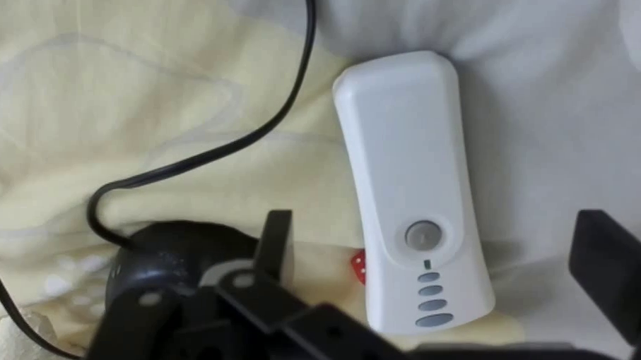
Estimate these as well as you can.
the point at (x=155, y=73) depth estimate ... 21.6 cm.
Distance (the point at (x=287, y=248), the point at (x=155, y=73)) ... 11.8 cm.
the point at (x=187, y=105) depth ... 22.3 cm.
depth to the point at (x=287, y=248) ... 13.6 cm.
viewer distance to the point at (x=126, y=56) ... 21.4 cm.
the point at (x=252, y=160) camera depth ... 22.5 cm.
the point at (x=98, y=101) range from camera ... 22.7 cm.
